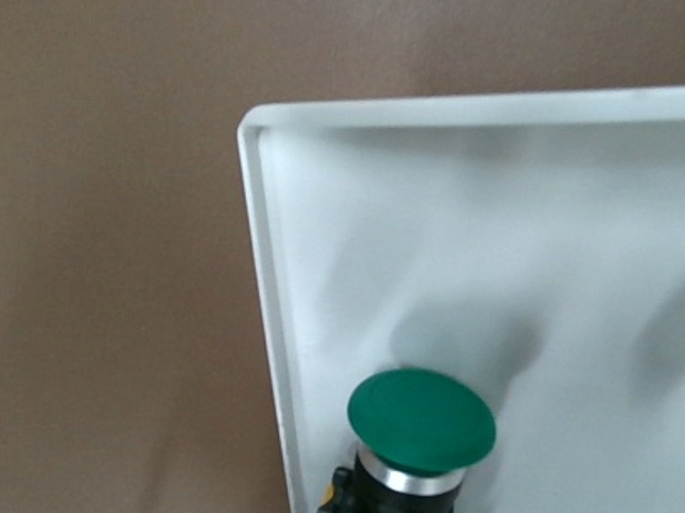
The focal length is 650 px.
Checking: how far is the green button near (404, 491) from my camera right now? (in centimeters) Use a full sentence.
The estimated depth of the green button near (404, 491) from the camera is 17.6 centimeters.
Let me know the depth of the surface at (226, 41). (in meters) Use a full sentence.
The z-distance from the camera to the surface at (226, 41) is 0.246 meters.
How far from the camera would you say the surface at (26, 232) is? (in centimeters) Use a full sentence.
Relative to the camera, the surface at (26, 232) sits at a depth of 28.6 centimeters.
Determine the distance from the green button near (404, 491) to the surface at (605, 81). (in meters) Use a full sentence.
distance from the green button near (404, 491) to the surface at (605, 81) is roughly 0.153 meters
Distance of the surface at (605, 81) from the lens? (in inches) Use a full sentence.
The camera is separated from the surface at (605, 81) by 8.7 inches.
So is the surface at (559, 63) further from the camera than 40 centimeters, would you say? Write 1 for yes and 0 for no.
0
